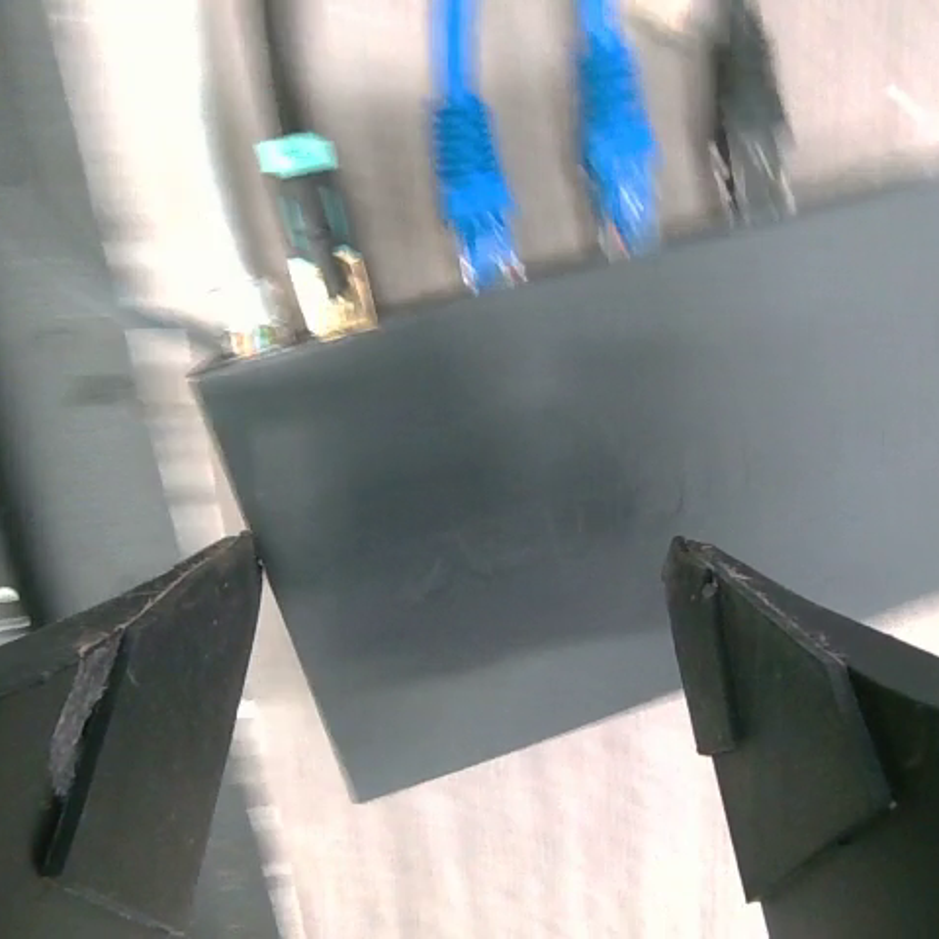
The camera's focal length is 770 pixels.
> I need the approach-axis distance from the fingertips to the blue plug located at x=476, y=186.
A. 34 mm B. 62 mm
B
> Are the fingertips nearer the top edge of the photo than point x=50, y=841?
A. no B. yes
B
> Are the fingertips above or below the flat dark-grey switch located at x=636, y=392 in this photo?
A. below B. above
A
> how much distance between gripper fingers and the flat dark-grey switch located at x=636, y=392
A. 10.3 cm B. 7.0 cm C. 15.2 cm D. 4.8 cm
D
